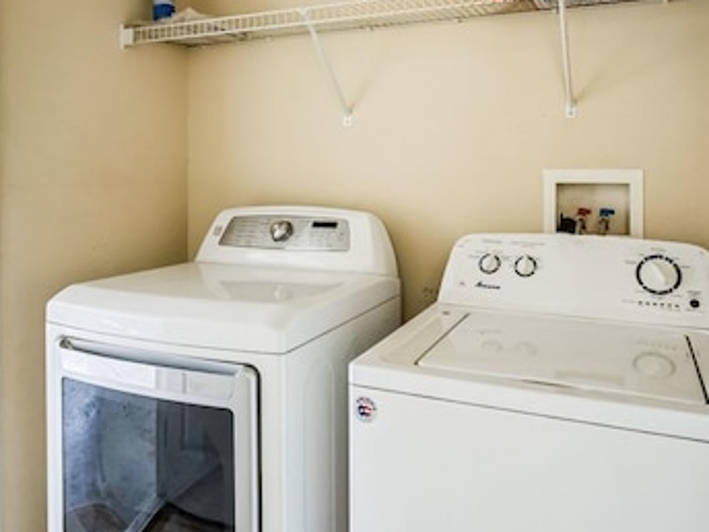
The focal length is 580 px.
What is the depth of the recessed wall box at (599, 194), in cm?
169.2
